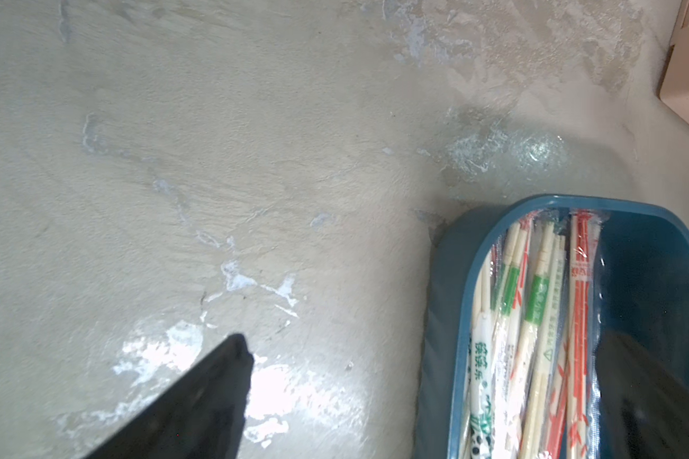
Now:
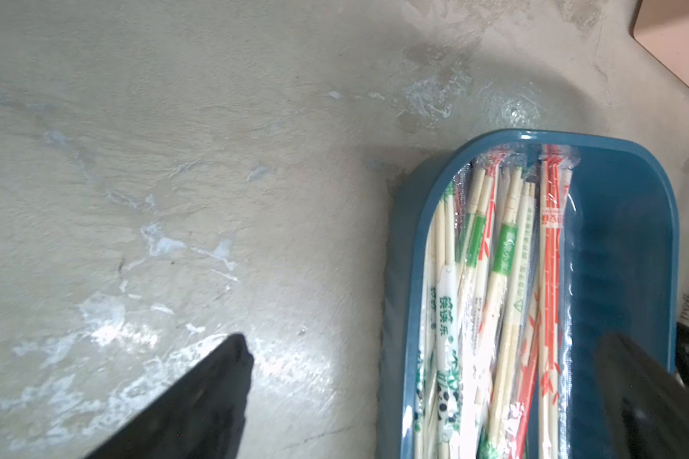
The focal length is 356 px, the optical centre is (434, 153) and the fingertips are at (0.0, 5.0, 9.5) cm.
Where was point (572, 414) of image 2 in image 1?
out of view
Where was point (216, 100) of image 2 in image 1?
[289, 155]
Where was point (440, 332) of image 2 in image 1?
[475, 376]
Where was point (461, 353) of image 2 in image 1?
[493, 398]
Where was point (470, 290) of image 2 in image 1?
[504, 337]
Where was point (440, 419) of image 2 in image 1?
out of view
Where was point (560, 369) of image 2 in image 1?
[588, 421]
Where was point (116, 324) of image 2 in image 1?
[195, 350]
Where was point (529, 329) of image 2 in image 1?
[558, 379]
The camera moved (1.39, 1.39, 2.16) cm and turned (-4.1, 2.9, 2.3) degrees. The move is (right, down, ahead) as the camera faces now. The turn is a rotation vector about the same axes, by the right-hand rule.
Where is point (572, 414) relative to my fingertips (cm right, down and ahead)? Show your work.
In image 1: out of view, so can't triangulate
Depth by eye ≈ 24.9 cm
Right of the camera ≈ 9.7 cm
Down from the camera ≈ 17.2 cm
Offset = (right, down, depth) - fingertips = (9.7, 17.2, 24.9) - (0.0, 5.0, 9.5) = (9.7, 12.2, 15.4) cm
Is that point where the fingertips would close? no
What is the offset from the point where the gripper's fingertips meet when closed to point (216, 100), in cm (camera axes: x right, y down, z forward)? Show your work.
In image 1: (289, 155)
Lens distortion: small
With the camera's turn undone = (289, 155) rotated by (4.1, -2.9, -2.3) degrees = (267, 136)
Parallax in x = 267 - 216 = 51 px
Pixels from centre = 267 - 434 = -167 px
Depth = (focal length · move right - pixels from centre · move ahead) / parallax = (356 · 1.39 - (-167) · 2.16) / 51 = (494.84 - (-360.72)) / 51 = 855.56 / 51 = 16.8 cm
Right of the camera = (x - centre x) · depth / focal length = (216 - 434) · 16.8 / 356 = -10.3 cm
Down from the camera = (y - centre y) · depth / focal length = (100 - 153) · 16.8 / 356 = -2.5 cm
Offset = (right, down, depth) - fingertips = (-10.3, -2.5, 16.8) - (0.0, 5.0, 9.5) = (-10.3, -7.5, 7.3) cm
Is that point where the fingertips would close? no
